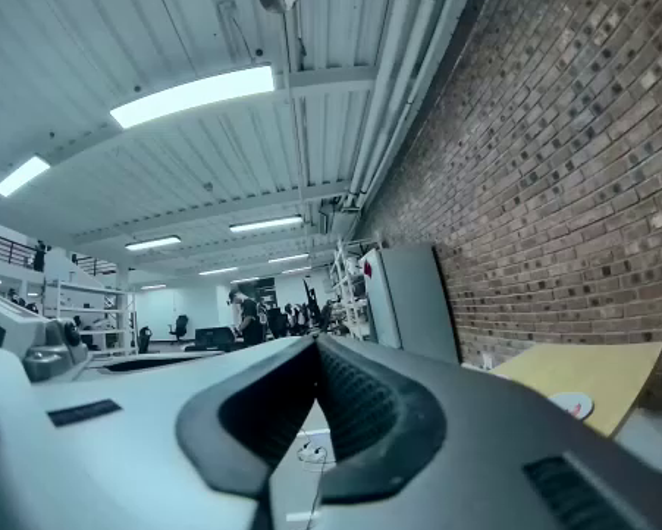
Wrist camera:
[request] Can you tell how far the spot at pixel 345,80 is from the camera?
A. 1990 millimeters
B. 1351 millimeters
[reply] B.
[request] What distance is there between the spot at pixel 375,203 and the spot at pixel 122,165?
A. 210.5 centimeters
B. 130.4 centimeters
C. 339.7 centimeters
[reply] C.
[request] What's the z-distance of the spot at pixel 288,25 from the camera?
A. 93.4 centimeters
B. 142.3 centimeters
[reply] A.
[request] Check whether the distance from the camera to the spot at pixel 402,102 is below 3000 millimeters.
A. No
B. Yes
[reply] B.
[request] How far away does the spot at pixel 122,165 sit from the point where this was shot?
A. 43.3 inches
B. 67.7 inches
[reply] B.
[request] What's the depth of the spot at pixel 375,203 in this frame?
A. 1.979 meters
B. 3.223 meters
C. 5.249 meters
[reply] B.
